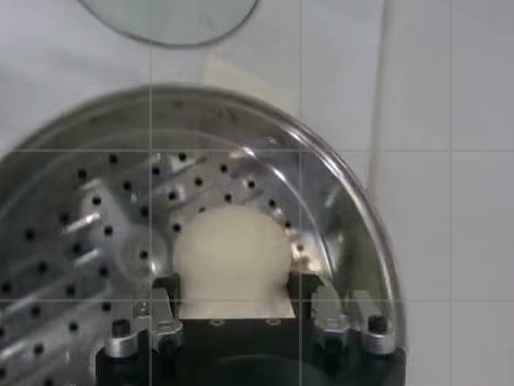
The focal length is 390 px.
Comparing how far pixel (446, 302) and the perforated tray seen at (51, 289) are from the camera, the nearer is the perforated tray seen at (51, 289).
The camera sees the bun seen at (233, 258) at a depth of twenty-three centimetres.
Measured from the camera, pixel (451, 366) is forty-one centimetres away.
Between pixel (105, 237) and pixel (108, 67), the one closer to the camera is pixel (105, 237).
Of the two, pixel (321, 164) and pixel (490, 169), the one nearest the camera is pixel (321, 164).
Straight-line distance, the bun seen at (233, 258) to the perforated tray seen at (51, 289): thirteen centimetres.
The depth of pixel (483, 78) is forty-seven centimetres.
